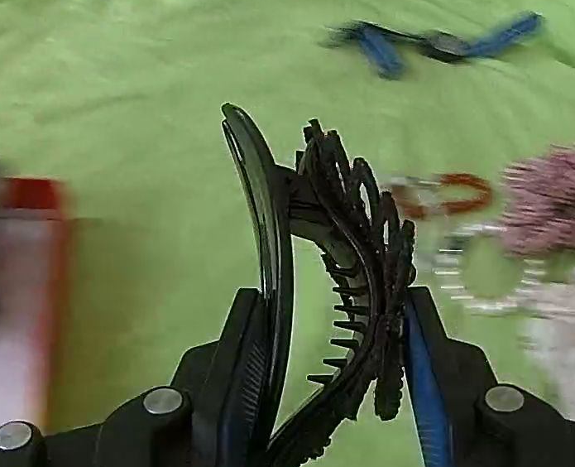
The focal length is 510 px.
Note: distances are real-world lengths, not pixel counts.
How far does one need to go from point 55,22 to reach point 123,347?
0.999 feet

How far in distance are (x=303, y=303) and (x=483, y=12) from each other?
0.381m

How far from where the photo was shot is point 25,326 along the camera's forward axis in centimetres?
22.2

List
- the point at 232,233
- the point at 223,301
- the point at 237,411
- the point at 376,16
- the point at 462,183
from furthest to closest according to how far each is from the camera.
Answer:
the point at 376,16 → the point at 462,183 → the point at 232,233 → the point at 223,301 → the point at 237,411

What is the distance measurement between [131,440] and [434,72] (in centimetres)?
39.9

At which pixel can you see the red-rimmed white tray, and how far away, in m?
(54, 281), 0.227 m

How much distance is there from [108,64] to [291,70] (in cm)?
14.0

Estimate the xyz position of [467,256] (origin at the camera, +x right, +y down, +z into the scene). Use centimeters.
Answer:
(10.6, 1.5, 28.9)

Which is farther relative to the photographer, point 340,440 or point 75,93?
point 75,93

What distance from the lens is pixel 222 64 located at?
1.194 ft

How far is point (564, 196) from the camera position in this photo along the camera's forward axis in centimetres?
27.8

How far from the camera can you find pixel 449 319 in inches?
10.25

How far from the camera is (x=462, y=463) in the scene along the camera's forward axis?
0.068 metres

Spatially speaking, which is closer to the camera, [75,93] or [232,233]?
[232,233]

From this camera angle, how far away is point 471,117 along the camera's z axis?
37.1cm

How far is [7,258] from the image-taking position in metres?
0.242

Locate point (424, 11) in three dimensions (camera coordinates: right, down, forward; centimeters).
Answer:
(13.2, -21.5, 44.8)

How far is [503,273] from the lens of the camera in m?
0.283
